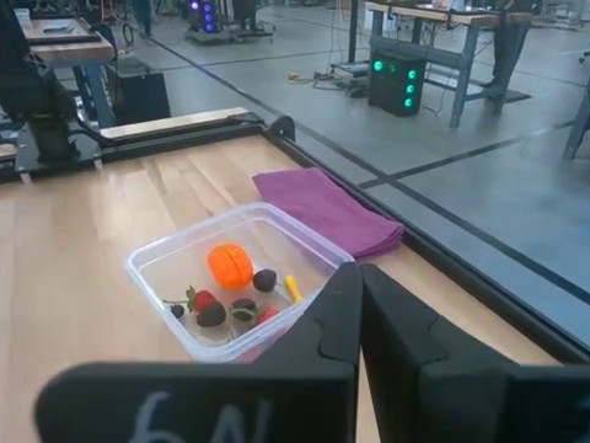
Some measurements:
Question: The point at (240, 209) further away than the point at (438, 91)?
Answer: nope

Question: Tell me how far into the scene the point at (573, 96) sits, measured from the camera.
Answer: 3.95 metres

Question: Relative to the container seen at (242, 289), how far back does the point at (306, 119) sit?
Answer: 3.00 metres

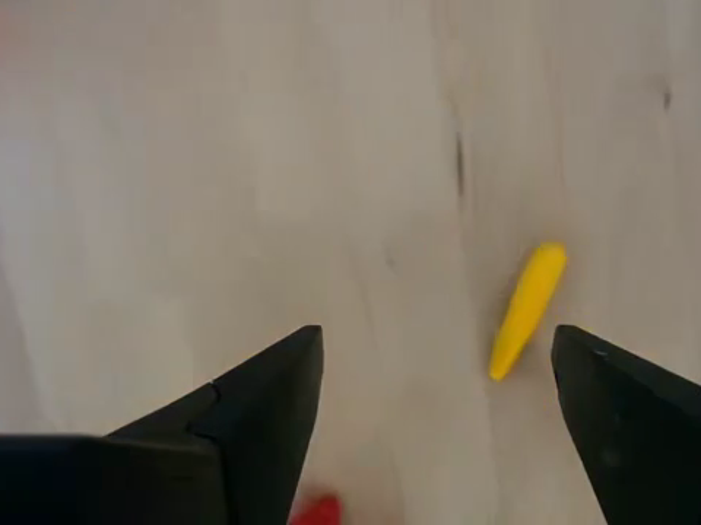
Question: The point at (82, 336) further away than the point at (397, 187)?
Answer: yep

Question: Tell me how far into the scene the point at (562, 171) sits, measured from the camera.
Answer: 0.20 metres

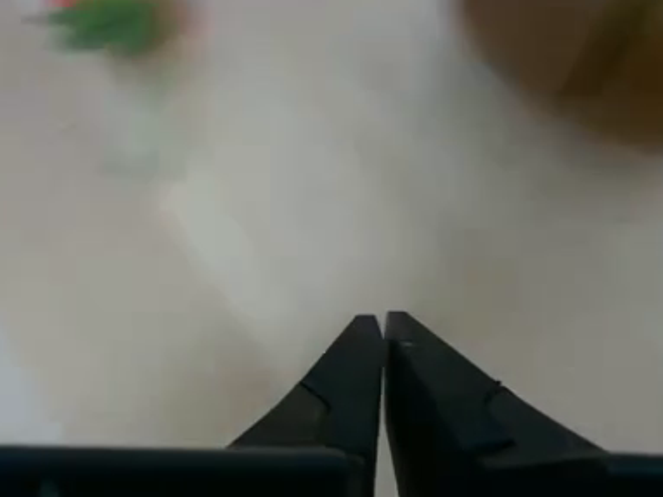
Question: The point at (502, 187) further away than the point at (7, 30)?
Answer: nope

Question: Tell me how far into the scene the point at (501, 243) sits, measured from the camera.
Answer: 0.11 metres

